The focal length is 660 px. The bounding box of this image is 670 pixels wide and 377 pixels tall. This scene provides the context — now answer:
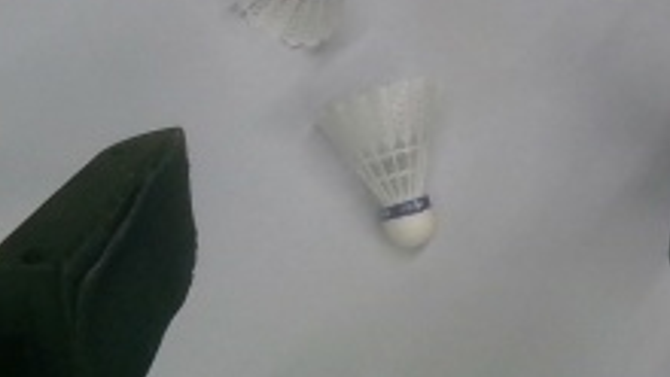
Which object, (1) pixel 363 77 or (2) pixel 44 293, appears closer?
(2) pixel 44 293

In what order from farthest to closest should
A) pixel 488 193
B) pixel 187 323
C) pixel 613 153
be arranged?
pixel 613 153
pixel 488 193
pixel 187 323

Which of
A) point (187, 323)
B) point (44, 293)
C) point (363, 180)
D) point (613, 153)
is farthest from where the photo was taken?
point (613, 153)

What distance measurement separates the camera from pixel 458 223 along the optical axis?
13.78 inches

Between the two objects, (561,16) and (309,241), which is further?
(561,16)

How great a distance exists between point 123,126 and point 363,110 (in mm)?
119

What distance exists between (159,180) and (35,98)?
0.270 m

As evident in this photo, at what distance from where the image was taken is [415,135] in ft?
1.030

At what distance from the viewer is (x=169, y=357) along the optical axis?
29.9cm

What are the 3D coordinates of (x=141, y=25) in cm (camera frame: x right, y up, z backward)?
(-10.2, 8.6, -34.7)

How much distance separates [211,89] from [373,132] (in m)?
0.092

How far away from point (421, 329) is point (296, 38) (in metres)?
0.168

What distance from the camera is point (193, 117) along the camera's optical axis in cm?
33.7

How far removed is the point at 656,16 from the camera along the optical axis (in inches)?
16.92

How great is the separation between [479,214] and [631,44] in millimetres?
171

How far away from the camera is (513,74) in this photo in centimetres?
38.9

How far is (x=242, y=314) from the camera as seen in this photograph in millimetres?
311

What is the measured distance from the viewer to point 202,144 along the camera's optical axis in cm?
33.4

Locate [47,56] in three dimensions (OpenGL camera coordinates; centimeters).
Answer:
(-14.3, 6.6, -33.0)

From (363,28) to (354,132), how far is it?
93 millimetres

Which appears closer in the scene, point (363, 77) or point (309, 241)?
point (309, 241)

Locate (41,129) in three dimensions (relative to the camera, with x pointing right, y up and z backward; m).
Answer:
(-0.139, 0.029, -0.319)

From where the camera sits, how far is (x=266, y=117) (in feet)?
1.135
